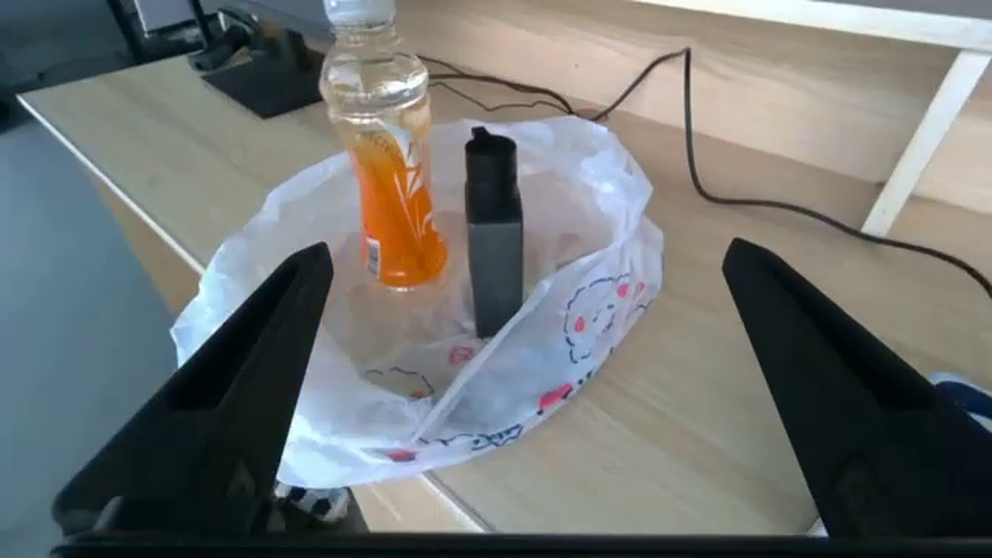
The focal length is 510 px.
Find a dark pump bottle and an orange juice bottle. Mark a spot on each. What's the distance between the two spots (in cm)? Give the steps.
Dark pump bottle: at (495, 233), depth ≈ 29.5 cm
Orange juice bottle: at (385, 163), depth ≈ 31.0 cm
Gap in the image plane ≈ 8.0 cm
Depth gap = 31.0 − 29.5 = 1.5 cm
Total distance = √(gap in the image plane² + depth gap²) = √(8.0² + 1.5²) = 8.1 cm
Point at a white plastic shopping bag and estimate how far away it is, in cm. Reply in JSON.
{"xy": [527, 365], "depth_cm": 30.4}
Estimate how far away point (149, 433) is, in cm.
6.8
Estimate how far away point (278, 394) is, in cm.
9.0
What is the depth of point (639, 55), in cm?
55.0
